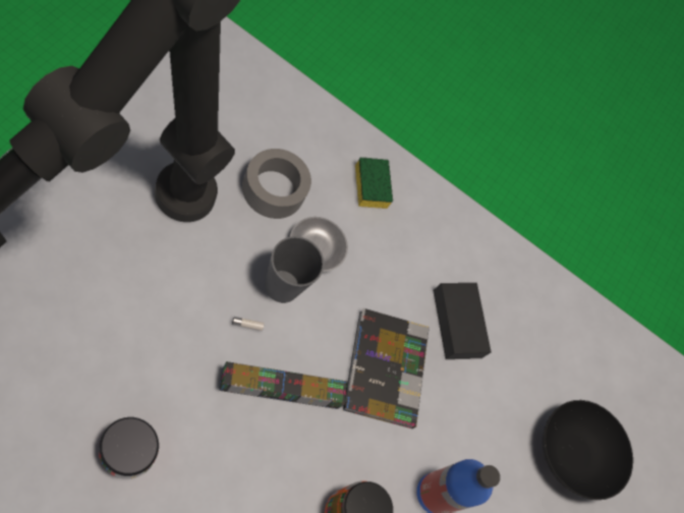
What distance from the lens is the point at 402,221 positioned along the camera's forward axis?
145.7cm

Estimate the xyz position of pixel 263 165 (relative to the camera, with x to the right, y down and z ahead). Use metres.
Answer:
(-0.138, -0.159, 1.377)

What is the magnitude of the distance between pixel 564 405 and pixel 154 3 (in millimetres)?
939

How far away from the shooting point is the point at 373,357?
1.310 meters

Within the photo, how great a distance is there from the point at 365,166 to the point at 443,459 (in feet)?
1.738

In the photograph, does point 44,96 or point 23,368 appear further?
point 23,368

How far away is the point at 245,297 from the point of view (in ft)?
4.280

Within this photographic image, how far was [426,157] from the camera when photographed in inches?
97.23

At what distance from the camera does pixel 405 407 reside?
1.291 meters

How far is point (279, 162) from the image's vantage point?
1.390m

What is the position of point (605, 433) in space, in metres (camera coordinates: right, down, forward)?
(0.449, 0.302, 1.379)

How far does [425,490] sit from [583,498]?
0.983ft

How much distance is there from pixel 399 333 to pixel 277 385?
0.243m

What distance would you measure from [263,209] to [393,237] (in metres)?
0.247

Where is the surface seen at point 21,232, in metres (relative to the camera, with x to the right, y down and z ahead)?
(-0.511, -0.038, 1.235)

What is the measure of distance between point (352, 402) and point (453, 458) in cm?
19.3

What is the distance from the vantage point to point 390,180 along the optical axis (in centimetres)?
144.7

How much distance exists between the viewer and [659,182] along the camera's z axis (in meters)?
2.711

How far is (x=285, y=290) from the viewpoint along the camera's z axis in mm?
1251
